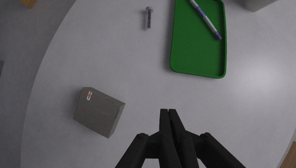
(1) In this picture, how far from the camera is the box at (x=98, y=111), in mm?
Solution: 186 millimetres
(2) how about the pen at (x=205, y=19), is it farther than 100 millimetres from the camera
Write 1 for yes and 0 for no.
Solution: 1
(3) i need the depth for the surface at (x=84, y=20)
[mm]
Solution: 224 millimetres
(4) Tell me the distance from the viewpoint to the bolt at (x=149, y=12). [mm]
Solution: 210 millimetres
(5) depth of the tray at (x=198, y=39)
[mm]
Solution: 212 millimetres
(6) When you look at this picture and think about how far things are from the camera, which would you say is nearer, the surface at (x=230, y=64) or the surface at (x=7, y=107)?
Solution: the surface at (x=230, y=64)
